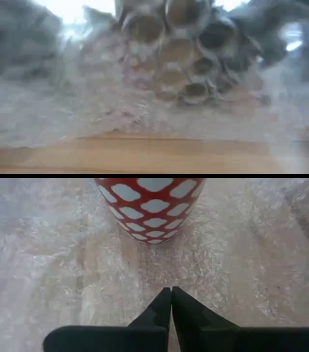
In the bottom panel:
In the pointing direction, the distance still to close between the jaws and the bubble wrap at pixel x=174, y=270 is 1.6 inches.
